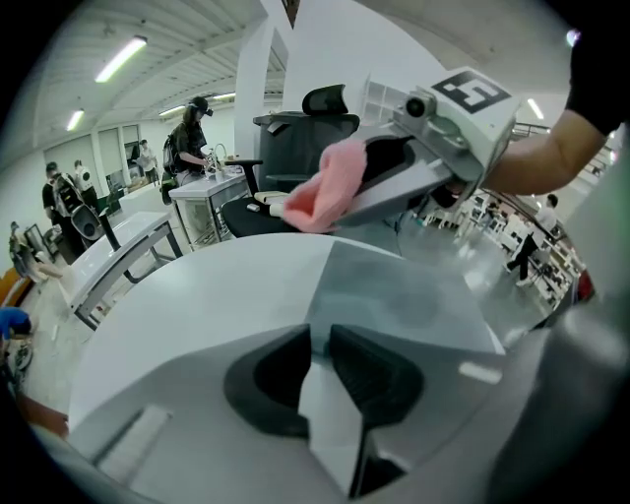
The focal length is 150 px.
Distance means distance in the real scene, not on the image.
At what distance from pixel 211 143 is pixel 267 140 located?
5430 millimetres

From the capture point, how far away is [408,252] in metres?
1.805

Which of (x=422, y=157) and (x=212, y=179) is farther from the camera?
(x=212, y=179)

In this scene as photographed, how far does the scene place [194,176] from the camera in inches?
55.10

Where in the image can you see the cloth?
(320, 192)

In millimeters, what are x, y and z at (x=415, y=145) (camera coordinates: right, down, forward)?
(88, -94, 102)

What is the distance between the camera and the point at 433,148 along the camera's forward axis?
0.306 ft

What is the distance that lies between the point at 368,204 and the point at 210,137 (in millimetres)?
6809

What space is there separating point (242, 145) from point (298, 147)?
98.3 centimetres

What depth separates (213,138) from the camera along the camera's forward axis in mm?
3922

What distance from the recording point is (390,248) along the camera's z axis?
1805 mm

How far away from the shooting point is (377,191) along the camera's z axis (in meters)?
0.108

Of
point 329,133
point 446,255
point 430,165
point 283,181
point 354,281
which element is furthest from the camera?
point 446,255

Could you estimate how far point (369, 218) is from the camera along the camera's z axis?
12.1cm

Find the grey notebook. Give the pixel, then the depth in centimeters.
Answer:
[404,295], 15.2 centimeters

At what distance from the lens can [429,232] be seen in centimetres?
237.5

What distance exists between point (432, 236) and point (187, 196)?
347.3 cm

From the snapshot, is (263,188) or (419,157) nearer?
(419,157)

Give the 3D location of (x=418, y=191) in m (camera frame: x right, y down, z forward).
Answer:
(0.080, -0.046, 0.100)
